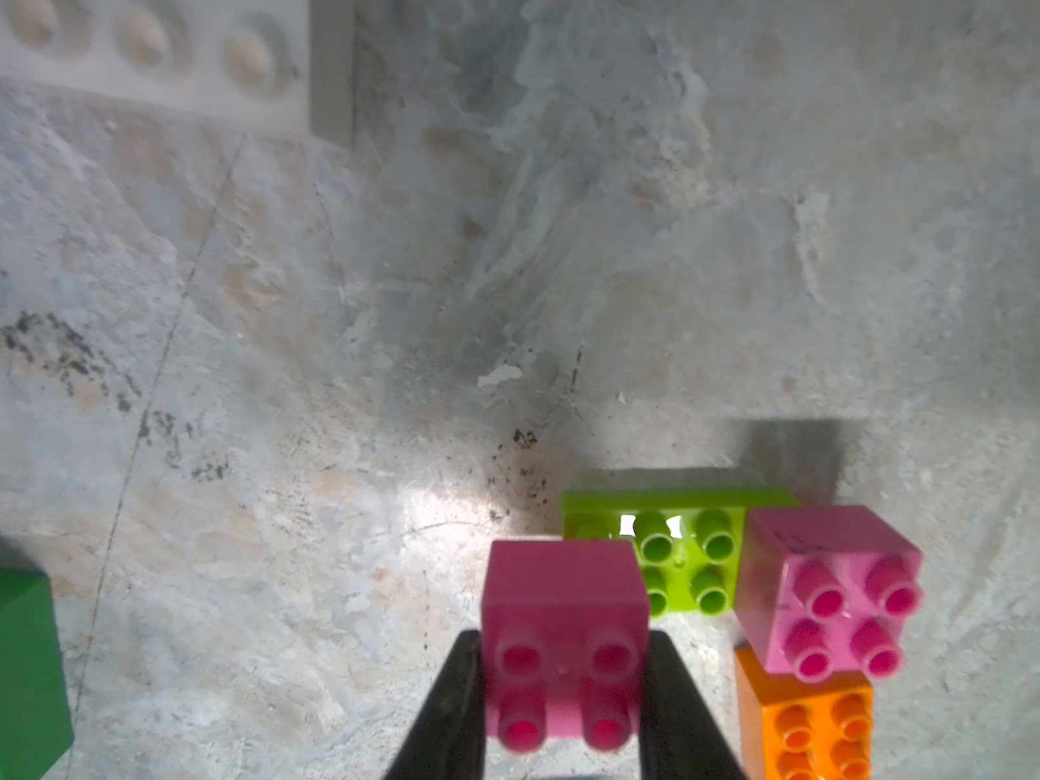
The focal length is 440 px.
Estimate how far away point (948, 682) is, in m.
0.152
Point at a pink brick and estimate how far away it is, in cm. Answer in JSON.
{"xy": [566, 608], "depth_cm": 9.1}
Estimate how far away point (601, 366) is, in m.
0.117
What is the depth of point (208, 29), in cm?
7.6
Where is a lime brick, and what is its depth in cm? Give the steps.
Position in the image: (683, 529)
Opposite edges: (679, 490), (682, 611)
Apparent size = √((682 - 679)² + (611 - 490)²) = 121 px
Physical size ≈ 3.2 cm
Distance = focal length × physical size / apparent size = 440 × 3.2 / 121 = 11.6 cm
